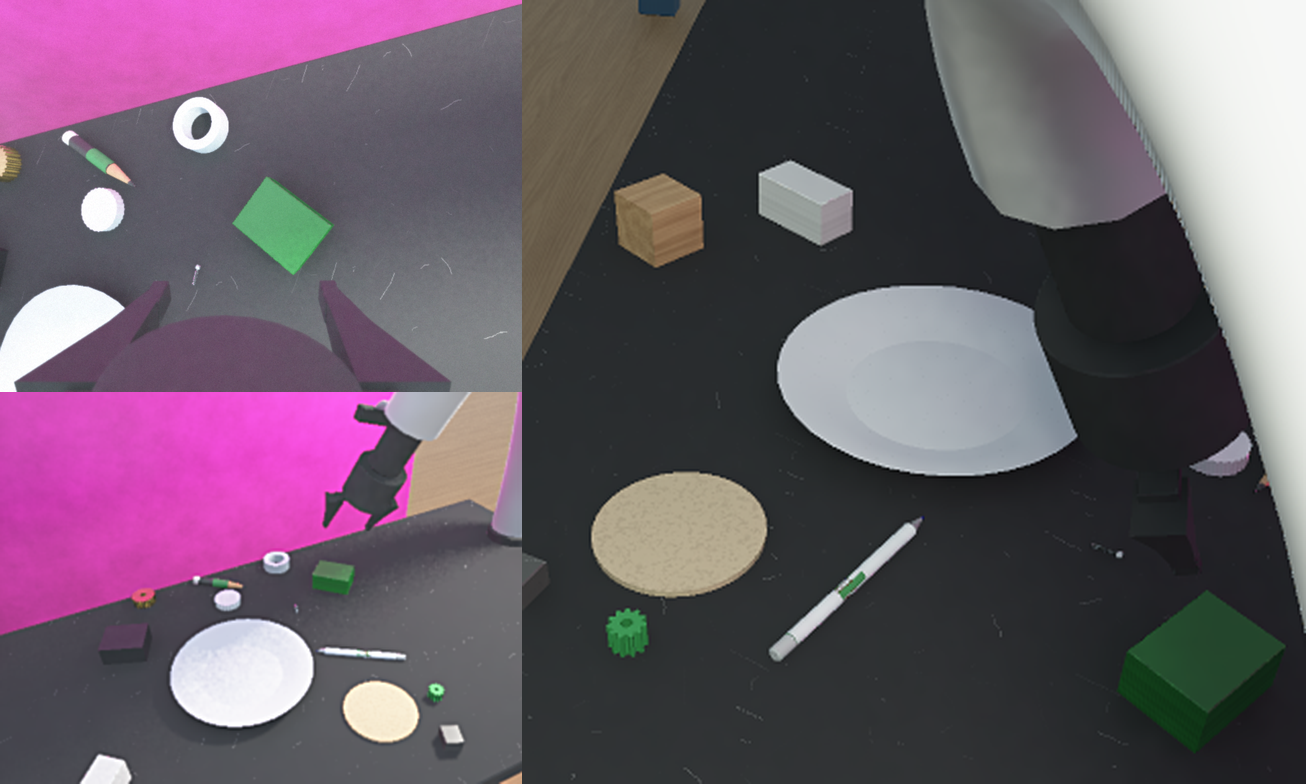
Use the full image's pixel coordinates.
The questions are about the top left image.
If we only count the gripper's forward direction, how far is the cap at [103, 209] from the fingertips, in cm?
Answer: 18.0 centimetres
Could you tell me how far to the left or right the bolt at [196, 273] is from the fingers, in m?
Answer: 0.056 metres left
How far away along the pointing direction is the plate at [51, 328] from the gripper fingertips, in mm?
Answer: 156 millimetres
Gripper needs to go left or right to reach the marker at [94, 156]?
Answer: left
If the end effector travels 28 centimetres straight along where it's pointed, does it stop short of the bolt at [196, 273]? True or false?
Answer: false
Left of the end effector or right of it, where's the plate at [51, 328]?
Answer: left
